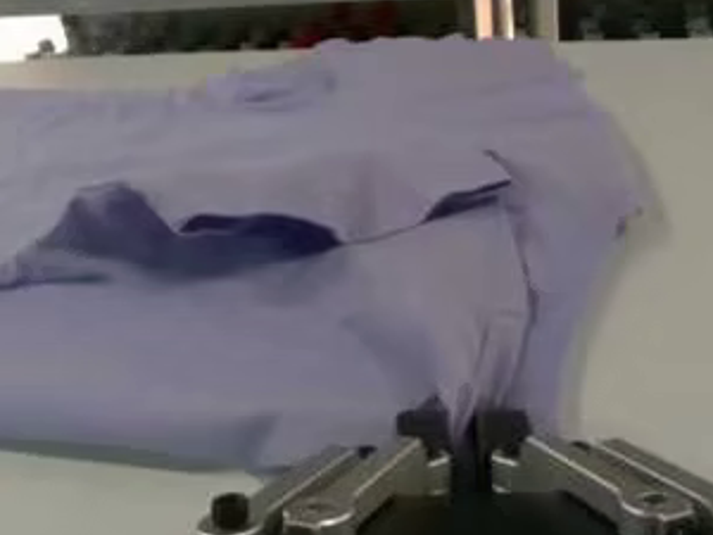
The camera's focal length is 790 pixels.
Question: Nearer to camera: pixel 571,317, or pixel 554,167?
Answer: Pixel 571,317.

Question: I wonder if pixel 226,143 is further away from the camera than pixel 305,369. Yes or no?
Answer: Yes.

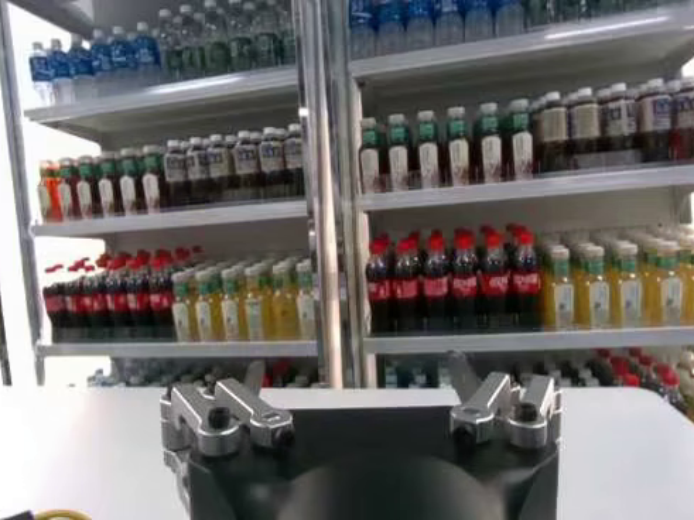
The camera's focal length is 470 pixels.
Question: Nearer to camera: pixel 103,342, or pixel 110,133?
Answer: Pixel 103,342.

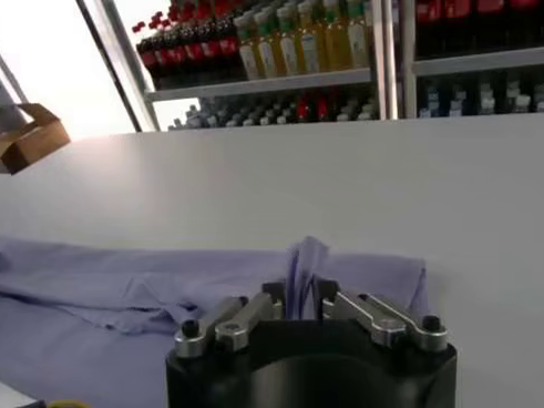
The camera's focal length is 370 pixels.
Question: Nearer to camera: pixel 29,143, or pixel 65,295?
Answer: Pixel 65,295.

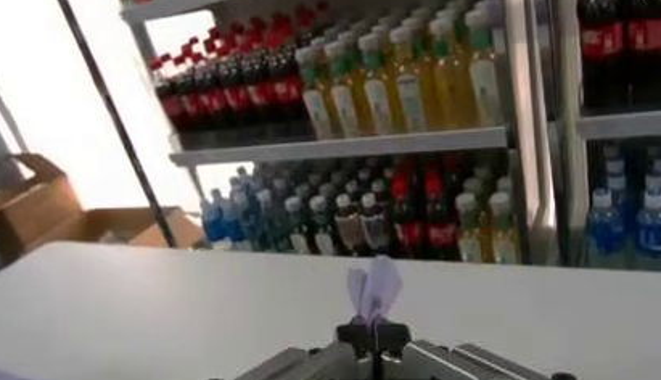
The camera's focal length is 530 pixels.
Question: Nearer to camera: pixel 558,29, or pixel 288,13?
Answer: Pixel 558,29.

